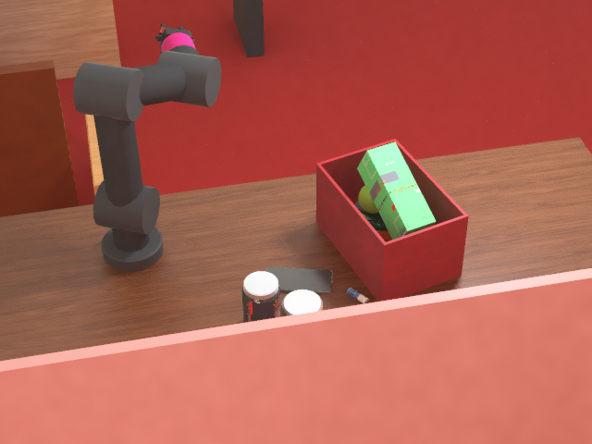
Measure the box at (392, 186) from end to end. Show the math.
Actual size ≈ 19.7 cm
Opposite edges: (374, 149), (415, 231)
Apparent size = √((415 - 374)² + (231 - 149)²) = 92 px
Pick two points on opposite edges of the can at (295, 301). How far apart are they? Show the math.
Actual size ≈ 7.9 cm
Opposite edges: (282, 304), (320, 298)
Apparent size = √((320 - 282)² + (304 - 298)²) = 38 px
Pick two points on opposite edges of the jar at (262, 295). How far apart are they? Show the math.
Actual size ≈ 7.4 cm
Opposite edges: (242, 297), (279, 295)
Apparent size = √((279 - 242)² + (297 - 295)²) = 37 px
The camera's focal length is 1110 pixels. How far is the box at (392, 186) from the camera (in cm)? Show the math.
Distance from the camera = focal length · actual size / apparent size = 1110 · 19.7 / 92 = 237.7 cm
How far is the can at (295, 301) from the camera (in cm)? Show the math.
Distance from the camera = focal length · actual size / apparent size = 1110 · 7.9 / 38 = 230.8 cm
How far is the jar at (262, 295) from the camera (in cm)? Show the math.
Distance from the camera = focal length · actual size / apparent size = 1110 · 7.4 / 37 = 222.0 cm
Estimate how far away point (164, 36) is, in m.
2.404
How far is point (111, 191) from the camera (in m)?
2.323
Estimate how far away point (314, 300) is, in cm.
231.2
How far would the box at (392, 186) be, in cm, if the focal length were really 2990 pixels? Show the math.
Distance from the camera = focal length · actual size / apparent size = 2990 · 19.7 / 92 = 640.2 cm
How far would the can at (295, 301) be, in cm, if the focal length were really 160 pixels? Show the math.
Distance from the camera = focal length · actual size / apparent size = 160 · 7.9 / 38 = 33.3 cm
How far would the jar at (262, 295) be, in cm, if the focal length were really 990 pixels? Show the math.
Distance from the camera = focal length · actual size / apparent size = 990 · 7.4 / 37 = 198.0 cm
